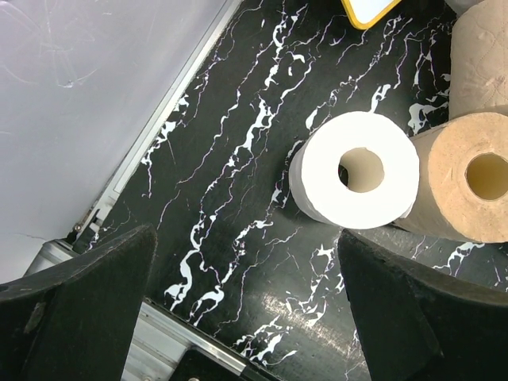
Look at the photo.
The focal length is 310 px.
Q1. Which side of the white paper roll located at (363,142), right or left in the camera view, faces away from the tan roll located at (461,205)?
A1. left

Q2. If this photo were flipped top to bottom, would the tan roll located at (461,205) appear to the left or right of the white paper roll located at (363,142)?
A2. right

